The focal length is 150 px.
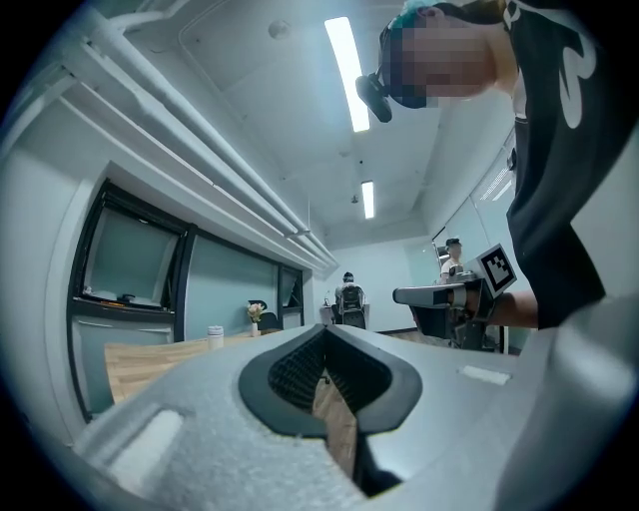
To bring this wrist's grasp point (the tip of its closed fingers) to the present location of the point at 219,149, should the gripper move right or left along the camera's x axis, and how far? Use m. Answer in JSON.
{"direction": "left", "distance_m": 0.698}

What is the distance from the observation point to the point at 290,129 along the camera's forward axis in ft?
5.772

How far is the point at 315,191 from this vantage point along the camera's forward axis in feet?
10.066

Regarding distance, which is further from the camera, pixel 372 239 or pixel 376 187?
pixel 372 239

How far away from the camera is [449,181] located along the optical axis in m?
2.241

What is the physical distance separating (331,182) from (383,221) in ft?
7.224

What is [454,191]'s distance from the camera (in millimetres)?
2197

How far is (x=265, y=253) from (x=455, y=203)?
11.885 feet

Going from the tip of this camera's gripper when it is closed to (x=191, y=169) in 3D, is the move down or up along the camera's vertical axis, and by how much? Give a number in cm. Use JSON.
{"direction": "up", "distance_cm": 74.6}

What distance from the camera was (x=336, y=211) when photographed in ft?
12.491

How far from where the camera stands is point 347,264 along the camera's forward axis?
4241 mm

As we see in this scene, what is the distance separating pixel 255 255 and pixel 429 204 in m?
4.206

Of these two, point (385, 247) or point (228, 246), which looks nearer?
point (228, 246)

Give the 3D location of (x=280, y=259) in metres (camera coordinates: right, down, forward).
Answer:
(-0.742, 0.110, 2.638)

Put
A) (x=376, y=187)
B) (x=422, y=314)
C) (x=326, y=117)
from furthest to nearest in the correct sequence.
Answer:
(x=376, y=187), (x=326, y=117), (x=422, y=314)

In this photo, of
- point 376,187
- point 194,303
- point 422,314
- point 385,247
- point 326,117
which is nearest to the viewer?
point 422,314

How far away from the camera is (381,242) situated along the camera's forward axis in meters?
4.118

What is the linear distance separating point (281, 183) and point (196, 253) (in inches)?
73.29

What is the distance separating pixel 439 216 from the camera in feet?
9.821

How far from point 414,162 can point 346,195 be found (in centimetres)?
157.6

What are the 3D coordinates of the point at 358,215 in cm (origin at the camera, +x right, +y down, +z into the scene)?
(103.8, -107.9, 403.1)

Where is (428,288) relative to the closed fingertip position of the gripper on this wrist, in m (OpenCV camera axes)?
(0.133, -0.007, 0.061)

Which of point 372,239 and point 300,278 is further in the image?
point 372,239

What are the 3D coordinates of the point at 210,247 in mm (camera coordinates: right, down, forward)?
(-1303, -81, 1528)

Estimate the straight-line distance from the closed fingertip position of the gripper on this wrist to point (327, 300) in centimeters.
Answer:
401.5

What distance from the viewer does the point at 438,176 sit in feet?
8.299

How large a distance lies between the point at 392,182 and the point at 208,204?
3.365 m
